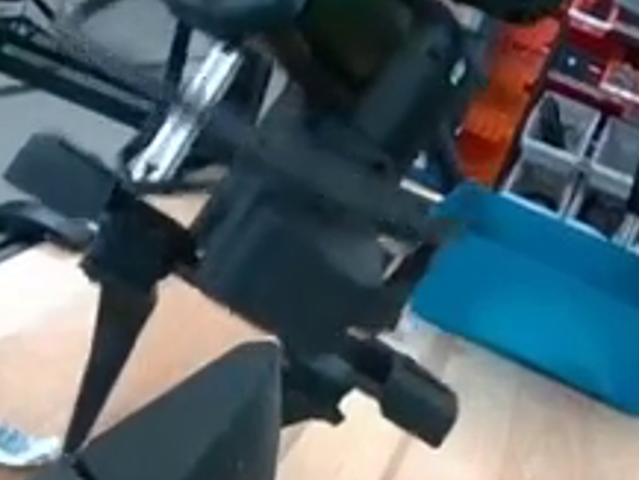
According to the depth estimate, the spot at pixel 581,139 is 226.9 centimeters from the camera.
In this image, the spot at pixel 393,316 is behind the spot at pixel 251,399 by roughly 21.8 centimeters.
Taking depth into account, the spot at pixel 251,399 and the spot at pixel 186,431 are 1.0 centimeters apart.
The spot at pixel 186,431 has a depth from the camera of 8.1 centimeters.
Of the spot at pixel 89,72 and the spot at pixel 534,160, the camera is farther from the spot at pixel 534,160.
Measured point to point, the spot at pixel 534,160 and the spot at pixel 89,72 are 166.1 centimeters apart.
